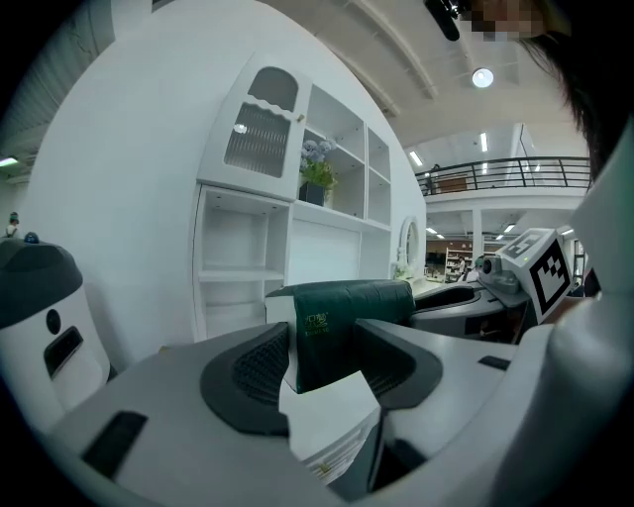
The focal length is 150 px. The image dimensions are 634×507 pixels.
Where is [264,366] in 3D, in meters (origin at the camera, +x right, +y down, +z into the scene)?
(-0.029, 0.062, 0.066)

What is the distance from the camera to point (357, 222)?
0.722 m

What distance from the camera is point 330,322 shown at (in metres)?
0.092

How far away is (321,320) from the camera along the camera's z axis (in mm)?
90

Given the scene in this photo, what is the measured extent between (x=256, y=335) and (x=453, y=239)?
8.091m

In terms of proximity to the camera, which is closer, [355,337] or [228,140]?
[355,337]

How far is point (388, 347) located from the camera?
0.064 m

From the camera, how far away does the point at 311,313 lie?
0.089 meters

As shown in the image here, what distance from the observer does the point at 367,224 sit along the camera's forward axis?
2.450ft

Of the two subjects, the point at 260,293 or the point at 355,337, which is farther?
the point at 260,293

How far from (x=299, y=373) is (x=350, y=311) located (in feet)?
0.179

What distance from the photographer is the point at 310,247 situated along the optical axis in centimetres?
83.3

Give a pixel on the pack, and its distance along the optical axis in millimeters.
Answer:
(348, 317), 97 millimeters

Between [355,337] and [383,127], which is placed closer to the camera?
[355,337]

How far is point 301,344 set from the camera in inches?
3.37

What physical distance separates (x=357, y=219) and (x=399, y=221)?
1.067m

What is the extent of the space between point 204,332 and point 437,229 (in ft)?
22.811

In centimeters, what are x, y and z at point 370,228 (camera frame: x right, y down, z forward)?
(31.2, -13.7, 84.9)
